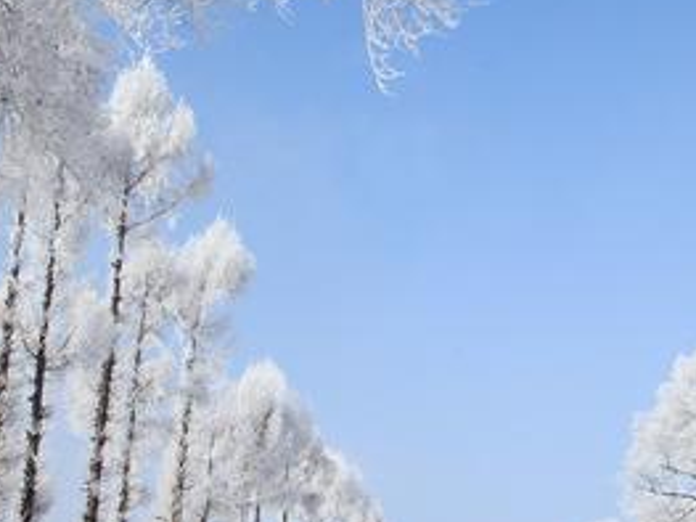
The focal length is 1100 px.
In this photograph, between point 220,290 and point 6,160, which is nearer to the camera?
point 6,160

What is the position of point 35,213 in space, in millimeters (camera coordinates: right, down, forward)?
(-5367, -774, 19931)

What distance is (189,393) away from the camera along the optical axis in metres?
28.1

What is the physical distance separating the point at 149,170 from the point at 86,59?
44.2 ft

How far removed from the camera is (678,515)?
105ft

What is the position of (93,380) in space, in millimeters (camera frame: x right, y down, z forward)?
(-5545, 2671, 24778)

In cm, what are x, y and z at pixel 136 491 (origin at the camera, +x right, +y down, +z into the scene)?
(-559, 617, 2953)

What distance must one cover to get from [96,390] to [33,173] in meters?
15.7

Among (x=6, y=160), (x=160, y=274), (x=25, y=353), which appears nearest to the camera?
(x=6, y=160)

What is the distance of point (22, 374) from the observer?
22.9 metres

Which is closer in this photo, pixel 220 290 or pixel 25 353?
pixel 25 353

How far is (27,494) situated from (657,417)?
74.5 feet

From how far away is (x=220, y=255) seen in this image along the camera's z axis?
96.5 ft

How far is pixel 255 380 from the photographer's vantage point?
36878mm

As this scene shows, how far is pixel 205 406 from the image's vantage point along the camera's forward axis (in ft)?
95.8

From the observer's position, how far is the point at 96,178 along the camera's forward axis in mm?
10041

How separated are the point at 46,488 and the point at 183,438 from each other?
18.5 feet

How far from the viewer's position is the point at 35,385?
1972 cm

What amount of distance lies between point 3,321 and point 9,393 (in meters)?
2.85

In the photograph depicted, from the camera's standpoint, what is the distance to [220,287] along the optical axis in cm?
2893

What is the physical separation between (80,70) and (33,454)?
35.8 ft

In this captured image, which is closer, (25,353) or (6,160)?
(6,160)

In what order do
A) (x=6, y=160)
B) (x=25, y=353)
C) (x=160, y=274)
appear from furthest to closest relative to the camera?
(x=160, y=274)
(x=25, y=353)
(x=6, y=160)
